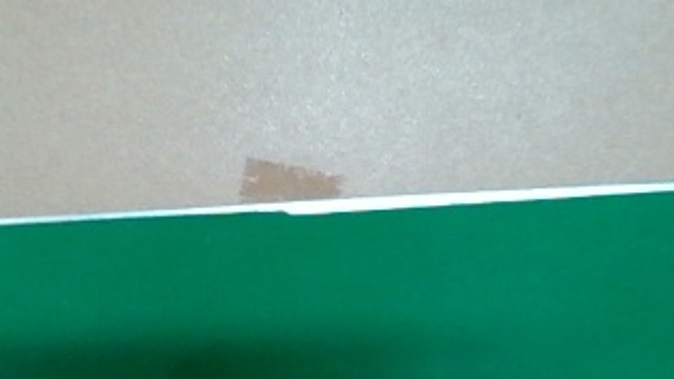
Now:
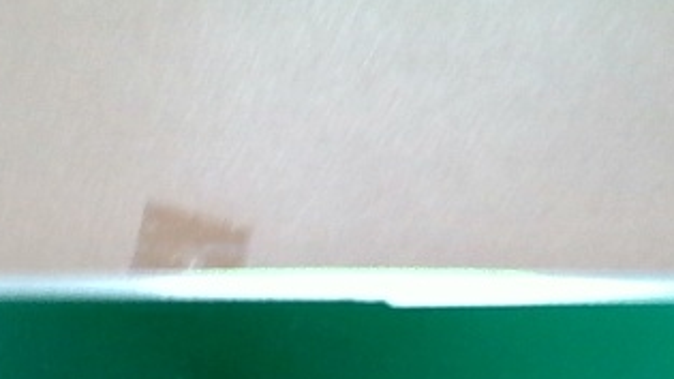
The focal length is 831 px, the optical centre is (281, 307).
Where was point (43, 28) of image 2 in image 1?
[148, 8]
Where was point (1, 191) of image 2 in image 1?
[116, 156]
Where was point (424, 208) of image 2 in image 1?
[499, 149]
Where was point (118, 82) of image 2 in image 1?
[217, 51]
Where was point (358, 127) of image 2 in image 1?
[435, 79]
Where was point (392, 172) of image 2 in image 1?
[468, 118]
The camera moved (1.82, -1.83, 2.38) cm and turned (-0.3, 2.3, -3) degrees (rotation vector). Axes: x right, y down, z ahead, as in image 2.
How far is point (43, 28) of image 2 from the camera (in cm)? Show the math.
Match in image 1: (148, 8)
Lens distortion: small
With the camera's turn undone = (148, 8) rotated by (0.3, -2.3, 3) degrees = (129, -6)
Parallax in x = 129 - 43 = 86 px
Pixels from centre = 129 - 281 = -152 px
Depth = (focal length * move right - pixels from centre * move ahead) / parallax = (831 * 1.82 - (-152) * 2.38) / 86 = (1512.42 - (-361.76)) / 86 = 1874.18 / 86 = 21.8 cm
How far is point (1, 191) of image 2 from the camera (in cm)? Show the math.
Match in image 1: (116, 156)
Lens distortion: small
With the camera's turn undone = (116, 156) rotated by (0.3, -2.3, 3) degrees = (89, 141)
Parallax in x = 89 - 1 = 88 px
Pixels from centre = 89 - 281 = -192 px
Depth = (focal length * move right - pixels from centre * move ahead) / parallax = (831 * 1.82 - (-192) * 2.38) / 88 = (1512.42 - (-456.96)) / 88 = 1969.38 / 88 = 22.4 cm
